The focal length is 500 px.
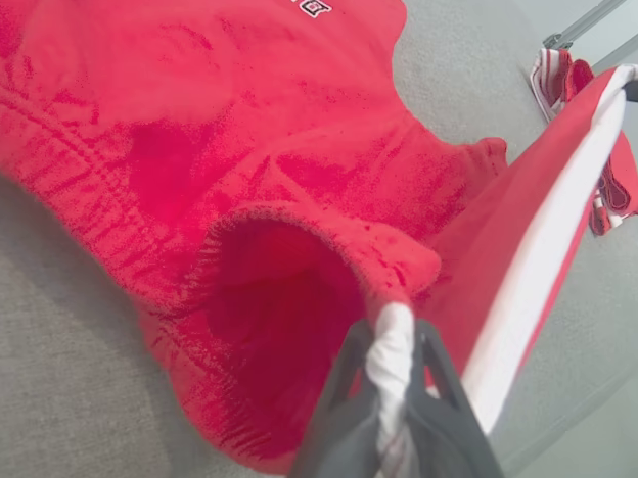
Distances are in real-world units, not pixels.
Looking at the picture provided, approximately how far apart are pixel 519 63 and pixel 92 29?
429 mm

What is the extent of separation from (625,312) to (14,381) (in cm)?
46.4

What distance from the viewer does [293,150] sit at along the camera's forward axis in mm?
212

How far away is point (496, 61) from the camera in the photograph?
17.69 inches

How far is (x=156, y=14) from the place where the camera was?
20.6 cm

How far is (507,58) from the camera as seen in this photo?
0.479 meters

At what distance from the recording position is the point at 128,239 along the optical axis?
0.502 ft

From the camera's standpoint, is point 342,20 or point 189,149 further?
point 342,20

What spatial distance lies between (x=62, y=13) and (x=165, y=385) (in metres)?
0.117

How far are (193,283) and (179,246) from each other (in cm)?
1.3

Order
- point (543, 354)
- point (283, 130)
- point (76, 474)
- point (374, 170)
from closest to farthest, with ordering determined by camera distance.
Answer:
point (76, 474) → point (283, 130) → point (374, 170) → point (543, 354)

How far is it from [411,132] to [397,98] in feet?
0.080

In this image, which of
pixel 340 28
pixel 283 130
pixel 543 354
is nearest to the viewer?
pixel 283 130

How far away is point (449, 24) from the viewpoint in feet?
1.371

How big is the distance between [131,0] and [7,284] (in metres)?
0.113

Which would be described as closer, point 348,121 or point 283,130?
point 283,130

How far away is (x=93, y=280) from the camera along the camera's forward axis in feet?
0.543

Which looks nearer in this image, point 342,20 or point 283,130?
point 283,130

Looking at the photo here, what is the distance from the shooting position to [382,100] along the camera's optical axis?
0.919ft

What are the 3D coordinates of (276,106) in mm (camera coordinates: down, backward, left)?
(-56, -227, 17)

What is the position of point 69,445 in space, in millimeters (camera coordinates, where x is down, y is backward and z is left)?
(58, -145, 70)

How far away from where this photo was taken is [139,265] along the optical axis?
0.154m

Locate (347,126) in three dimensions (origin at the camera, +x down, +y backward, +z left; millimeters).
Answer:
(-54, -249, -14)
